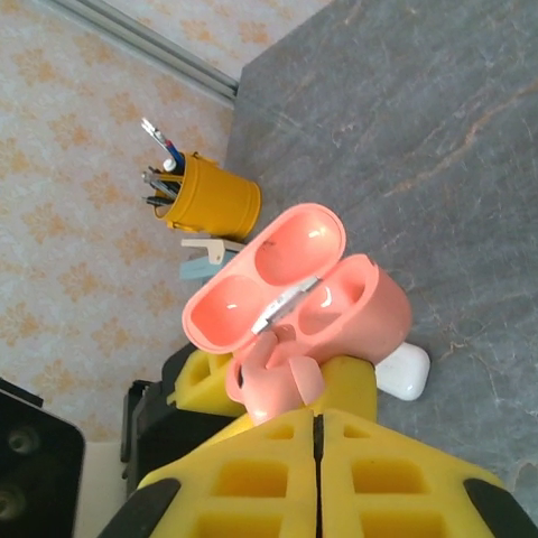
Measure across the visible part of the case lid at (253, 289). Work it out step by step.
Actual size ≈ 6.0 cm
Endpoints: (195, 344), (334, 214)
Size in pixels = √((334 - 195)² + (344 - 214)²) = 190 px
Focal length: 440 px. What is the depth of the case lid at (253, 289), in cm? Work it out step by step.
Depth = focal length × actual size / size in pixels = 440 × 6.0 / 190 = 13.9 cm
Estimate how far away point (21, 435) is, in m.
0.124
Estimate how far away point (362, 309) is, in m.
0.119
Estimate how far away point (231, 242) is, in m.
0.590
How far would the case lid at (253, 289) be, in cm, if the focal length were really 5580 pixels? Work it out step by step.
Depth = focal length × actual size / size in pixels = 5580 × 6.0 / 190 = 176.2 cm
